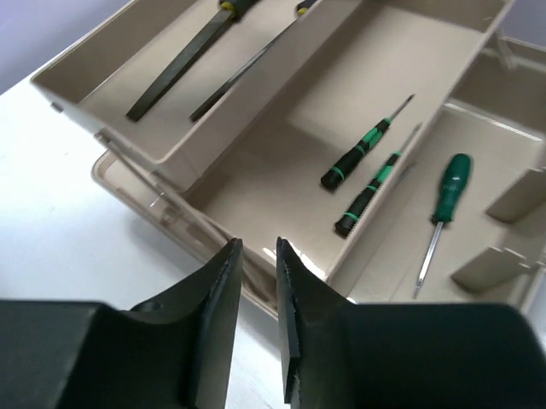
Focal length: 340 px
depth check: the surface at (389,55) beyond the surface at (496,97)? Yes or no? no
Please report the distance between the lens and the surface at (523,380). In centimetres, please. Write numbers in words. three centimetres
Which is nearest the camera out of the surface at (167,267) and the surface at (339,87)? the surface at (339,87)
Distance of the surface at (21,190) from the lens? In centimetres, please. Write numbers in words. fifty-three centimetres
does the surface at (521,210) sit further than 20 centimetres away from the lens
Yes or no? yes
